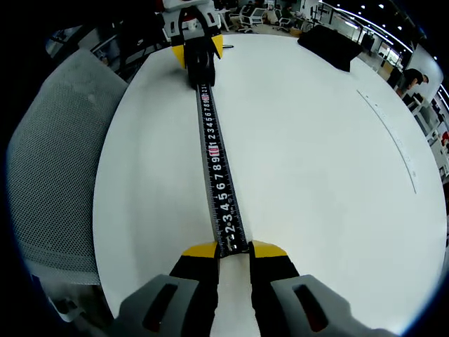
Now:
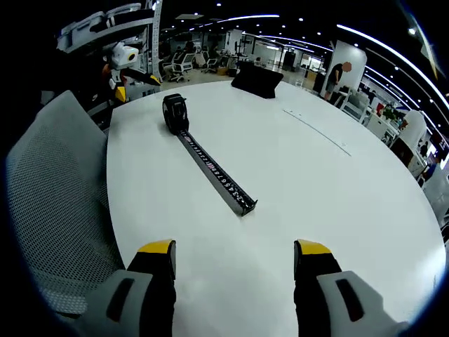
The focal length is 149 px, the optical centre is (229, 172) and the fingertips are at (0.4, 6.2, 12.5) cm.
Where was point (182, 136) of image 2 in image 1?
[200, 93]
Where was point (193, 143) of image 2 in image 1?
[209, 106]
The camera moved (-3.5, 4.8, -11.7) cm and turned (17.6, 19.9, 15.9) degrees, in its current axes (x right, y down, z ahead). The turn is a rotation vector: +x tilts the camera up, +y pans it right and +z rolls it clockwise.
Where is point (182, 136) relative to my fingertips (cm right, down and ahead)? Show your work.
Match in image 1: (200, 93)
Lens distortion: large, but it has little effect on this depth
Corrected for the turn = (200, 93) rotated by (-17.6, -19.9, -15.9) degrees = (130, 156)
Shift in x = 130 - 182 = -52 px
Pixels from centre = 130 - 229 = -99 px
Depth = (focal length × move right - pixels from centre × move ahead) / shift = (149 × (-3.5) - (-99) × (-11.7)) / (-52) = (-521.5 - 1158.3) / (-52) = -1679.8 / (-52) = 32.3 cm
Right of the camera ≈ -10.7 cm
Down from the camera ≈ -8.2 cm
Offset = (right, down, depth) - fingertips = (-10.7, -8.2, 32.3) - (0.4, 6.2, 12.5) = (-11.1, -14.4, 19.8) cm
Is that point where the fingertips would close? no
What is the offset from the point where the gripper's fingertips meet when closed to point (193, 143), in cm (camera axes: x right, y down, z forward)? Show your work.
Match in image 1: (209, 106)
Lens distortion: small
Corrected for the turn = (209, 106) rotated by (-17.6, -19.9, -15.9) degrees = (143, 166)
Shift in x = 143 - 193 = -50 px
Pixels from centre = 143 - 229 = -86 px
Depth = (focal length × move right - pixels from centre × move ahead) / shift = (149 × (-3.5) - (-86) × (-11.7)) / (-50) = (-521.5 - 1006.2) / (-50) = -1527.7 / (-50) = 30.6 cm
Right of the camera ≈ -7.7 cm
Down from the camera ≈ -6.1 cm
Offset = (right, down, depth) - fingertips = (-7.7, -6.1, 30.6) - (0.4, 6.2, 12.5) = (-8.1, -12.3, 18.1) cm
Is that point where the fingertips would close? no
